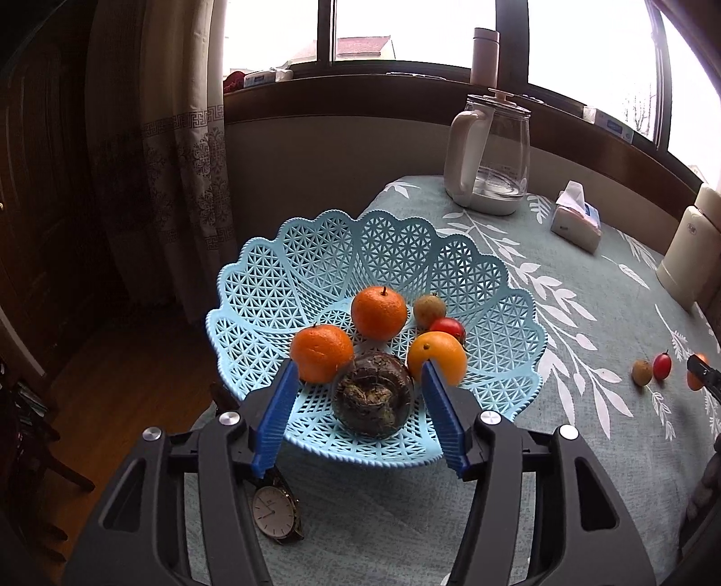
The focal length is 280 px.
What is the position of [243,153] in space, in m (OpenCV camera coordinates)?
(-0.370, -0.456, 0.754)

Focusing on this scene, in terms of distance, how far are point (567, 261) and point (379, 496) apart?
14.45 inches

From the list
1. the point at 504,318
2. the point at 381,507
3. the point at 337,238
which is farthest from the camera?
the point at 337,238

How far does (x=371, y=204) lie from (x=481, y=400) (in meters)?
0.316

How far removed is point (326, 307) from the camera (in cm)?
23.0

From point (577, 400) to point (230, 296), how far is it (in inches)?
10.91

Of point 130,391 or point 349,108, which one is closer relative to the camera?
point 349,108

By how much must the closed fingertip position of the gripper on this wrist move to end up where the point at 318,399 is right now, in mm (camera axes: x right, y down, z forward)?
(-23, 27, 28)

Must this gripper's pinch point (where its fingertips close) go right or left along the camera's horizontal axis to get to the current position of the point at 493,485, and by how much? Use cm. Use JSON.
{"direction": "right", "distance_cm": 3.2}

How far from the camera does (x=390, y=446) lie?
120mm

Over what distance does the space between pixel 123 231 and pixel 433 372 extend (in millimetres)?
1398

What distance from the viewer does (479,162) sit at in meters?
0.357

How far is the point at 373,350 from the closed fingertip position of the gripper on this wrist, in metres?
0.068

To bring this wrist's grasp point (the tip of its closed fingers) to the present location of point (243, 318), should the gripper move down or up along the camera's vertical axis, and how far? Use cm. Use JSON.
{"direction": "up", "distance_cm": 2.0}

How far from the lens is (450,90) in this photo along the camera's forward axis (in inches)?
18.73

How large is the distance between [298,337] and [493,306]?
0.148 m

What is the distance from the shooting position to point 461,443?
0.069 meters

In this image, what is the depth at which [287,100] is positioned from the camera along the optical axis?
0.609 m

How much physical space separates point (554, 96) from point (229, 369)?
898mm

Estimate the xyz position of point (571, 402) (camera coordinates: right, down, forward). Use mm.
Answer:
(174, 87, 164)

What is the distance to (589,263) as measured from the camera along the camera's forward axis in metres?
0.306

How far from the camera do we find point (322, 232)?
0.787 ft

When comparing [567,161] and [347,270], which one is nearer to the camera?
[347,270]

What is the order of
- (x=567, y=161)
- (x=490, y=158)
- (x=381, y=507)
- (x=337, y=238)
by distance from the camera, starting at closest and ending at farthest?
(x=381, y=507), (x=337, y=238), (x=490, y=158), (x=567, y=161)

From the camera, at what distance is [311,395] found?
0.522 ft

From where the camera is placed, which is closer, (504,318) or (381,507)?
(381,507)

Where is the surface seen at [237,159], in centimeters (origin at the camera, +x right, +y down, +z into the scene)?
(-39.6, -44.9, 77.2)
